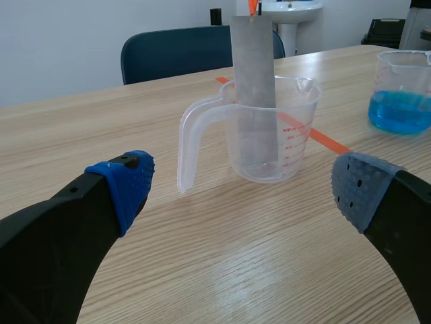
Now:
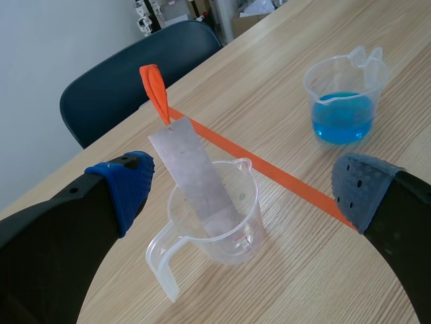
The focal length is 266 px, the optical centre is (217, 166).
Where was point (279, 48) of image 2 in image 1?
[342, 68]
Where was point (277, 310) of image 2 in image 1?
[298, 231]
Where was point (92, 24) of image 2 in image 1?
[169, 24]
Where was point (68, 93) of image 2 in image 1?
[135, 39]
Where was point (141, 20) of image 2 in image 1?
hidden
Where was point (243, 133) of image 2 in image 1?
hidden
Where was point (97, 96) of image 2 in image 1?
[159, 52]
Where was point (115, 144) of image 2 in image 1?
[162, 86]
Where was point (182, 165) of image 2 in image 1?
[247, 63]
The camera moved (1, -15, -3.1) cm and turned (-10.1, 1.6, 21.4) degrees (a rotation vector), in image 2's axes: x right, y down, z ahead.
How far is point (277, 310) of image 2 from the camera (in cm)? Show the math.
Match in image 1: (298, 231)
Lens distortion: small
Corrected for the turn = (298, 231) rotated by (10.1, -1.6, -21.4) degrees = (298, 152)
Shift in y = 152 - 310 = -158 px
Pixels from centre = 152 - 166 = -14 px
Depth = (focal length * move down - pixels from centre * move ahead) / shift = (266 * (-15) - (-14) * (-3.1)) / (-158) = (-3990 - 43.4) / (-158) = -4033.4 / (-158) = 25.5 cm
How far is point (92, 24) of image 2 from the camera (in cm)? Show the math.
Match in image 1: (169, 24)
Lens distortion: small
Corrected for the turn = (169, 24) rotated by (10.1, -1.6, -21.4) degrees = (92, -10)
Shift in y = -10 - 24 = -34 px
Pixels from centre = -10 - 166 = -176 px
Depth = (focal length * move down - pixels from centre * move ahead) / shift = (266 * (-15) - (-176) * (-3.1)) / (-34) = (-3990 - 545.6) / (-34) = -4535.6 / (-34) = 133.4 cm
